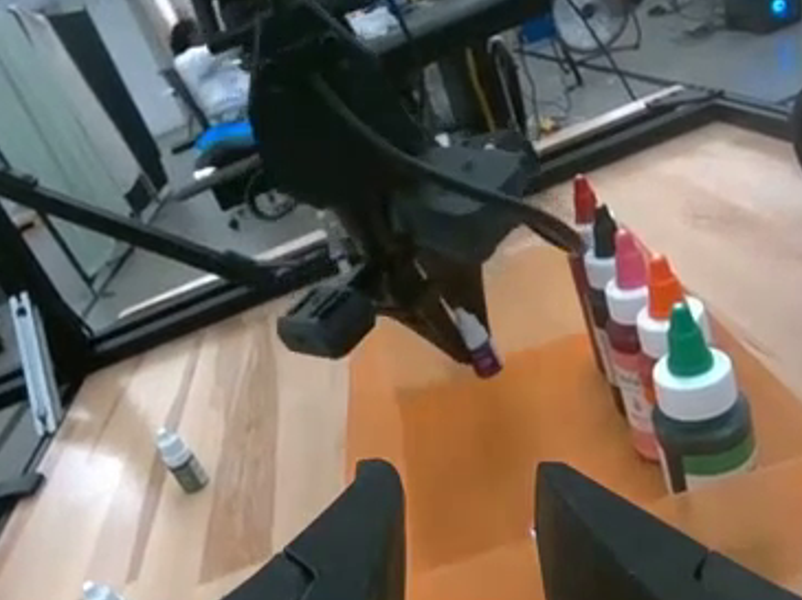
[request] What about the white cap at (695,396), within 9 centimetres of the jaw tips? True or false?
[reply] false
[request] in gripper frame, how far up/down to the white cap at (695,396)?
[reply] down: 4.1 centimetres
